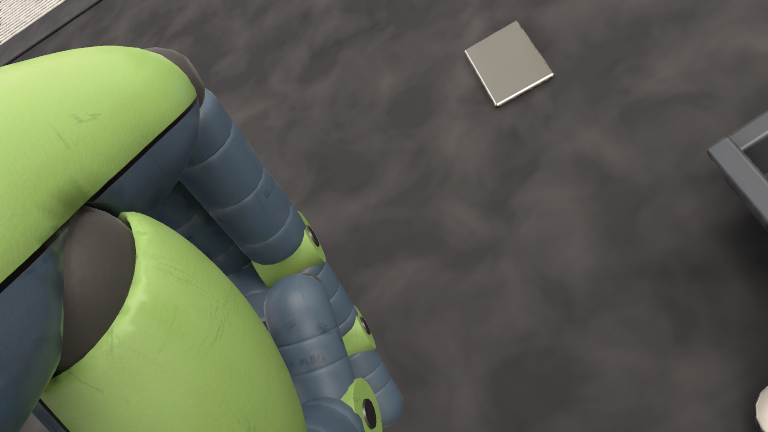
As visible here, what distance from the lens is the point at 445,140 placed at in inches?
15.67

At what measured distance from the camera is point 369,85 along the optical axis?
45.6 centimetres

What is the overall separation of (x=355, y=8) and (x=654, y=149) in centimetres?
27.5

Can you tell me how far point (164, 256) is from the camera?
81 mm

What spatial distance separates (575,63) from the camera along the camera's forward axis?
1.256 ft

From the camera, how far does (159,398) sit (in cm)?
7.8

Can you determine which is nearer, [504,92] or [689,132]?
[689,132]

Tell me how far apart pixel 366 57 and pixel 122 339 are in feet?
1.377

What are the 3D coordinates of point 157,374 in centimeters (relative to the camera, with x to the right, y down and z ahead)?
(-2.8, 1.9, 7.7)

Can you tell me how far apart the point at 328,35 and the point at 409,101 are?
4.71 inches

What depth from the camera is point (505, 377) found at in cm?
30.6

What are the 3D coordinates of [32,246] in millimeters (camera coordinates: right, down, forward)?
(-37, 3, 67)

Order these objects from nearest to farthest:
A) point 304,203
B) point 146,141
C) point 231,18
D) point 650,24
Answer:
1. point 146,141
2. point 650,24
3. point 304,203
4. point 231,18

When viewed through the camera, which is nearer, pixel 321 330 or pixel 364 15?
pixel 321 330

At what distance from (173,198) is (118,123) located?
0.058 metres

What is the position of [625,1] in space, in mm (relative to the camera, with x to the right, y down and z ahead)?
(148, -131, 390)

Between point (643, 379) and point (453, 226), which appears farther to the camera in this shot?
point (453, 226)

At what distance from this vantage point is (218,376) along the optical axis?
0.270 feet

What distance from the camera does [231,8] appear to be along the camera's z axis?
23.51 inches

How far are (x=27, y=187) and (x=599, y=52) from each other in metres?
0.364

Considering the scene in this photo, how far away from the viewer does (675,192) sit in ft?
1.032

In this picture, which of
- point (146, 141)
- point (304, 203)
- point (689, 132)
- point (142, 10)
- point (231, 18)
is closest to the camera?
point (146, 141)
